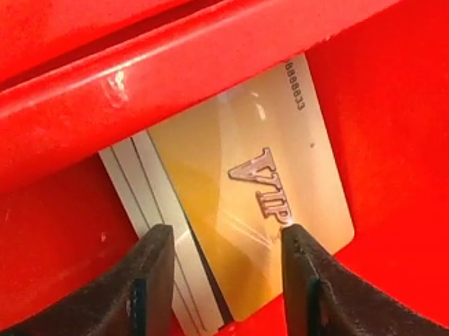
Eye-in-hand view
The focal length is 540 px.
fingertips to the gold card @ (x=247, y=162), forward component along the gripper's pointing direction only? [centimetres] Just the number.
2

